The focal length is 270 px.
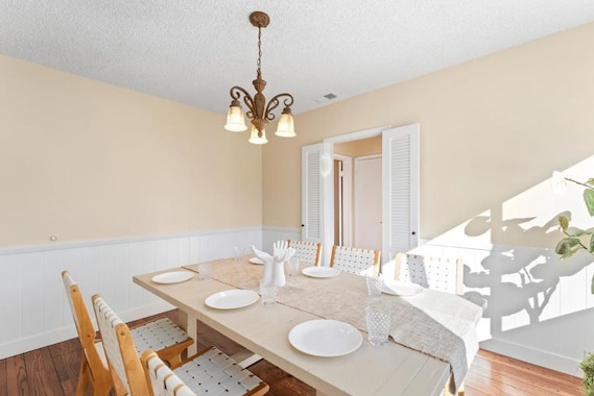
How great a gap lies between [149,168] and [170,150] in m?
0.33

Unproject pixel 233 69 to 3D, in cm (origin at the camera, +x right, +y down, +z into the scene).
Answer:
(-59, -121, 259)

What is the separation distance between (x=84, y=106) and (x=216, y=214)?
1.83m

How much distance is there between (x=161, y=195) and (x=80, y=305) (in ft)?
7.08

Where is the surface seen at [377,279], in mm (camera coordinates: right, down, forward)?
(483, 491, 1602)

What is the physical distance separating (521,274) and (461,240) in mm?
484

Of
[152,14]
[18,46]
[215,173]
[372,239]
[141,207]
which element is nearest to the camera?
[152,14]

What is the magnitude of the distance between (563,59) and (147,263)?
4.25m

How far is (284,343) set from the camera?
1065 millimetres

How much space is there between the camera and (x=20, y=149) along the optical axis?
241 centimetres

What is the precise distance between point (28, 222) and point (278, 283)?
7.91ft

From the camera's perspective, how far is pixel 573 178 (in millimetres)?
1948

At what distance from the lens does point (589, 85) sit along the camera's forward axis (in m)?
1.93

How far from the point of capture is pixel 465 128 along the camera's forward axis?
245 cm

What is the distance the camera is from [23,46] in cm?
222

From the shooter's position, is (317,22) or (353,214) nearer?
(317,22)

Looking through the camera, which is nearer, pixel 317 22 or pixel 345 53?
pixel 317 22

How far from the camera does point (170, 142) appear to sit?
11.0 feet

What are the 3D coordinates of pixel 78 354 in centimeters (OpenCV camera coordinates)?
(-187, 135, 233)

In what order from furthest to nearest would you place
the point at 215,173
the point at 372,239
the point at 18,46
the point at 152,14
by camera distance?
the point at 372,239 → the point at 215,173 → the point at 18,46 → the point at 152,14

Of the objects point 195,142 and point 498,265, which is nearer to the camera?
point 498,265

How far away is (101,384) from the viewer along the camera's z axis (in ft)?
4.48

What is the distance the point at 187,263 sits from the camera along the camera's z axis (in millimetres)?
3438
